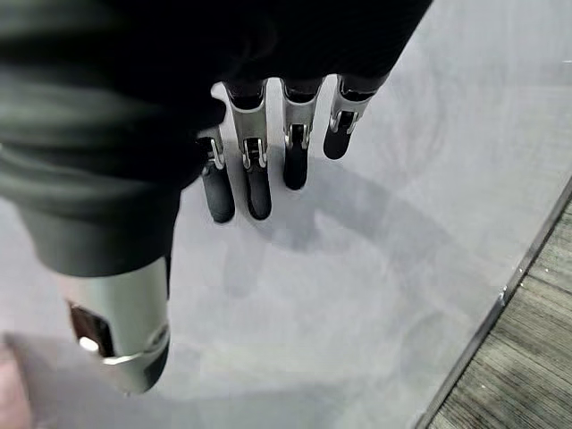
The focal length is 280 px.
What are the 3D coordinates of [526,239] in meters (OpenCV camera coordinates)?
(0.409, 0.019, 0.453)

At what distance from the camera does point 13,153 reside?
0.163 feet

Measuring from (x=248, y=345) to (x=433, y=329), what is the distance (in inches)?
12.33

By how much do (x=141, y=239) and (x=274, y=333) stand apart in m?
0.203

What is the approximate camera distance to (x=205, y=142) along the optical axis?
0.139 metres

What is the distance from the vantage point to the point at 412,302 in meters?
0.345

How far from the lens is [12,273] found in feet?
0.444

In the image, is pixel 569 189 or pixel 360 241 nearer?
pixel 360 241

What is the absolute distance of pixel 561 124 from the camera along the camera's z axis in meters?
0.356

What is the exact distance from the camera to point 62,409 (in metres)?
0.170

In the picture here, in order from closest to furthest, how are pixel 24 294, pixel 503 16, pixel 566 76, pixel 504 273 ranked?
pixel 24 294 → pixel 503 16 → pixel 566 76 → pixel 504 273

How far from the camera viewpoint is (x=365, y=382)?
371mm

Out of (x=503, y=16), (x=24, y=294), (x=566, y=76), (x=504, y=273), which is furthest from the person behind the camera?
(x=504, y=273)

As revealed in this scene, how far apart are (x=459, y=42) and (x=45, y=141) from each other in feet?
0.914

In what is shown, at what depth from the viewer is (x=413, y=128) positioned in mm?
229

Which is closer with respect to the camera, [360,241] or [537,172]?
[360,241]

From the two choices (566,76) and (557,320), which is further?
(557,320)

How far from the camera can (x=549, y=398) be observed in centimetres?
49.8

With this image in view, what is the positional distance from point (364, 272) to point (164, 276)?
9.14 inches

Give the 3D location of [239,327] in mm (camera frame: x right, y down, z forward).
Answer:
(-26, 77, 218)

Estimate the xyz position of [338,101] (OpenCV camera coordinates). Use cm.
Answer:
(2.8, -5.5, 12.2)

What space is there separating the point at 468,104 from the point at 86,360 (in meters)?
0.350

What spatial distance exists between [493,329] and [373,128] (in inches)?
22.48
